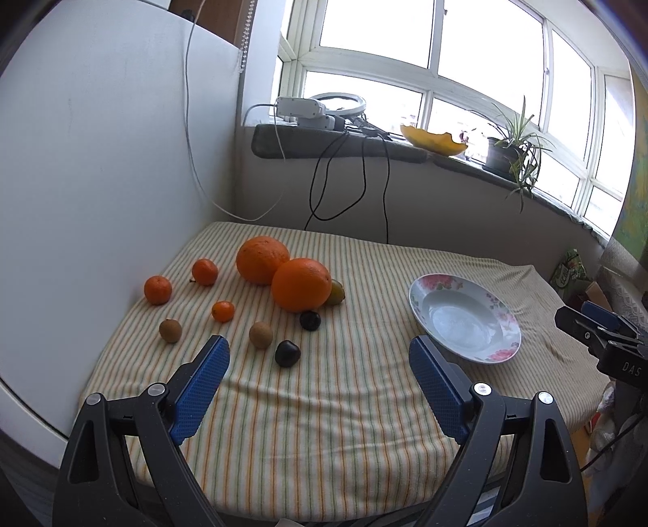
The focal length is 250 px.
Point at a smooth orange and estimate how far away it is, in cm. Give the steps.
Pixel: (302, 282)
Edge pixels: (271, 285), (331, 285)
Size in the image = 331 − 271 = 60 px
Actual size ≈ 6.9 cm
Depth = focal length × actual size ÷ size in the image = 250 × 6.9 ÷ 60 = 28.8 cm
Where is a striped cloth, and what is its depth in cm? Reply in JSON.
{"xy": [338, 436], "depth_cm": 17.3}
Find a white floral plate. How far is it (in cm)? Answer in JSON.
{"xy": [464, 317], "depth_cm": 31.5}
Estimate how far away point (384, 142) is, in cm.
51.5
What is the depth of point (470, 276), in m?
0.424
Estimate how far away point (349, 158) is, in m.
0.528
